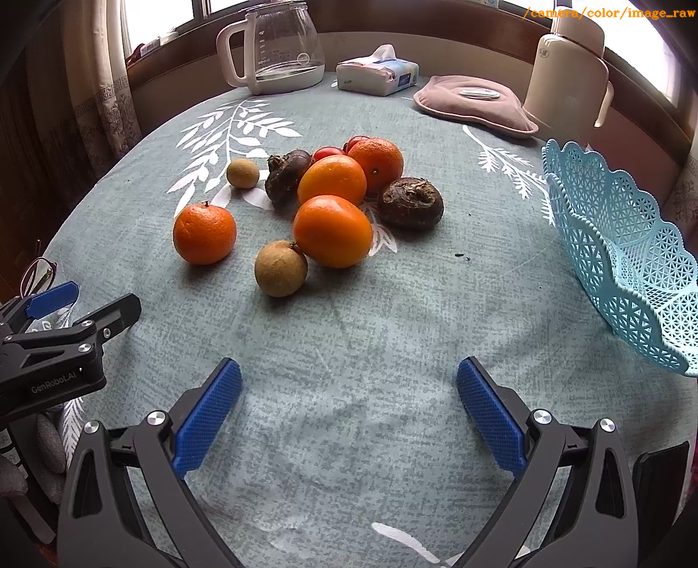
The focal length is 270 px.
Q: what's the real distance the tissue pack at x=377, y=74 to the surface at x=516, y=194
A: About 11.1in apart.
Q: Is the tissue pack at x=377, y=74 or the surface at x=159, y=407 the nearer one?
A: The surface at x=159, y=407 is nearer the lens.
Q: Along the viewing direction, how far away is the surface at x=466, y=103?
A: Maybe 10.0in.
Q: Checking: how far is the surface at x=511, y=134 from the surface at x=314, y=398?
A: Around 13.6in.
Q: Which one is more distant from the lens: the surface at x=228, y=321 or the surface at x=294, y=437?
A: The surface at x=228, y=321 is further.
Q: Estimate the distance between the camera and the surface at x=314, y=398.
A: I'd estimate 4.1in.
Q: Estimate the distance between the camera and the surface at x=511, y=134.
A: It's 9.6in away.
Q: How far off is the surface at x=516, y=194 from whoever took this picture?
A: Its depth is about 7.3in.
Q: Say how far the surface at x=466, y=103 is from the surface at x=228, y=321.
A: About 13.7in, straight-line.
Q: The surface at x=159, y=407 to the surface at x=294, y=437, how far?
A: roughly 2.9in
